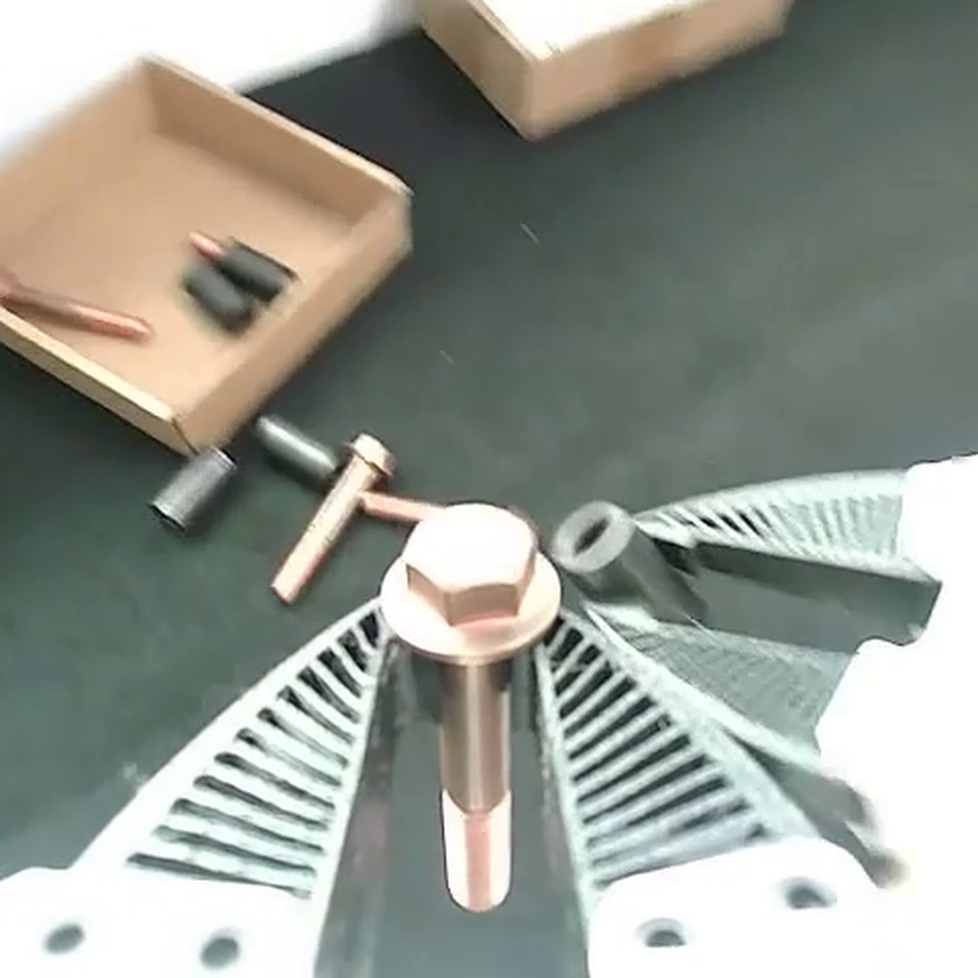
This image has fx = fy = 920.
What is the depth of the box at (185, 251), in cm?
41.8
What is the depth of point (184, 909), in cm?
7.4
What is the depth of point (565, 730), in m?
0.102
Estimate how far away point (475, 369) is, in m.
0.436
